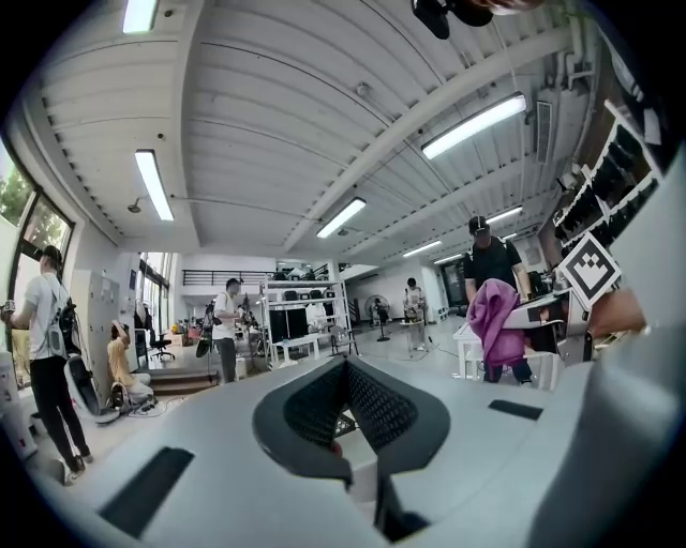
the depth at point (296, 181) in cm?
It's 207cm away.
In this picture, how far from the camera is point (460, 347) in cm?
The camera is 107cm from point (460, 347).
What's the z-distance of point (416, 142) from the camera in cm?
Roughly 160cm from the viewpoint.
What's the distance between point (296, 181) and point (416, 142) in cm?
Looks like 169cm.
